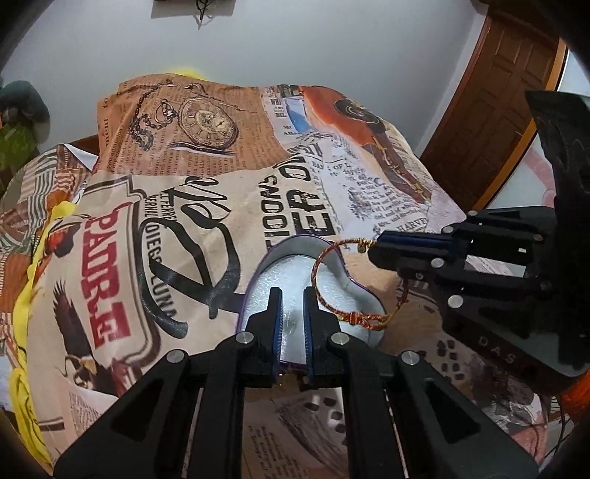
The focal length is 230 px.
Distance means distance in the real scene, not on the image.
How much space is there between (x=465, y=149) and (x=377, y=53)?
107.5cm

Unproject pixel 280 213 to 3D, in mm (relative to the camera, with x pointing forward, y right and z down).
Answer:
(219, -14, -23)

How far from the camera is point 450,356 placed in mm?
128

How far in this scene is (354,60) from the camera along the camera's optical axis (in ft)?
3.540

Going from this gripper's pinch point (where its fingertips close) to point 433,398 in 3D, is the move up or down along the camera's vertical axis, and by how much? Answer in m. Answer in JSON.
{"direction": "down", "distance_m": 0.017}

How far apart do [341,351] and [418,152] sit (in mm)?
2379

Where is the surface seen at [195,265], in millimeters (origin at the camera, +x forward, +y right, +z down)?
(157, -75, 21)

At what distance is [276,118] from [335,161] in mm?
299

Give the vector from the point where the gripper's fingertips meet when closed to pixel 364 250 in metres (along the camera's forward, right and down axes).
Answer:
(0.019, 0.047, -0.026)

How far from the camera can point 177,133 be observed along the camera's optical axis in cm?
31.8

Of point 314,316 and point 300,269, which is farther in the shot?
point 300,269

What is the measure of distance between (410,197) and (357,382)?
0.974 feet

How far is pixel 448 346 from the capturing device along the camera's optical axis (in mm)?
133

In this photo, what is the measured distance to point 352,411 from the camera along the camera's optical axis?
0.047 m

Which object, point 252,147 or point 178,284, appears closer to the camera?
point 178,284

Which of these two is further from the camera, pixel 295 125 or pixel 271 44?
pixel 271 44

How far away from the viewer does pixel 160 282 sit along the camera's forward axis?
0.141m

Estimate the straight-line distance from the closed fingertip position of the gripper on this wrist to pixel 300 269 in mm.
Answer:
39

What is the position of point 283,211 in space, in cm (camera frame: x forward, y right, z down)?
(22.0, -1.2, -2.5)

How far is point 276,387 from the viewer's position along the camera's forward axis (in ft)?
0.422

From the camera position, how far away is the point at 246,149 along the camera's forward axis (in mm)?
409

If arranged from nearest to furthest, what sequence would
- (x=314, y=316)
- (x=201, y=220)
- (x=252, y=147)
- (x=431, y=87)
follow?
(x=314, y=316), (x=201, y=220), (x=252, y=147), (x=431, y=87)

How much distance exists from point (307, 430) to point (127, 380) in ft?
0.393

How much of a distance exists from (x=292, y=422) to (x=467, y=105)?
2.249 m

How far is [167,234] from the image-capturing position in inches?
6.42

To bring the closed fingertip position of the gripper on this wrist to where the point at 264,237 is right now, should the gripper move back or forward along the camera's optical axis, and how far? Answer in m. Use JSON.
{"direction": "forward", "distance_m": 0.069}

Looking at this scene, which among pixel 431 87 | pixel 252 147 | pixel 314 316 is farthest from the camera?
pixel 431 87
